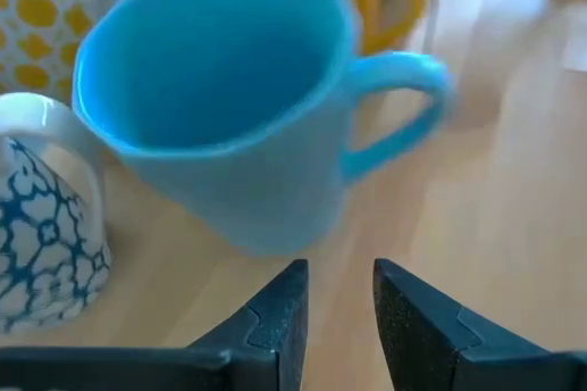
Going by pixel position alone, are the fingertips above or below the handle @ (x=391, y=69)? below
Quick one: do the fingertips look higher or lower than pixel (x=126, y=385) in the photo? higher
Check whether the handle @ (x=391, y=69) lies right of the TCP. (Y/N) Y
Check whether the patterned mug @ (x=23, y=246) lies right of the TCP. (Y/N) N
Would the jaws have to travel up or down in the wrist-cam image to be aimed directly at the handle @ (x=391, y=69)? up
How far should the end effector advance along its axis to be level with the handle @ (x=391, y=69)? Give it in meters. 0.029m
